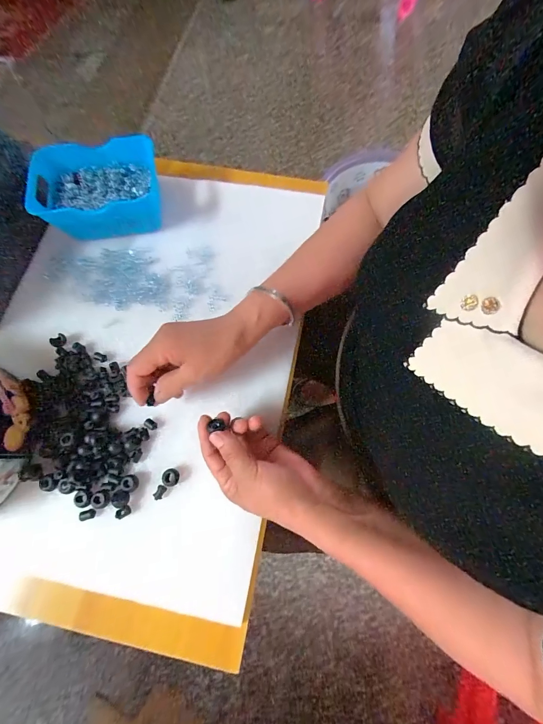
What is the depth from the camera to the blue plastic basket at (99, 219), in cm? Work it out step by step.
Edges: (26, 187), (159, 187)
Physical size parallel to the image plane ≈ 17.5 cm
Apparent size = 159 − 26 = 133 px
Focal length ≈ 310 px
Distance = focal length × physical size ÷ apparent size = 310 × 17.5 ÷ 133 = 40.8 cm
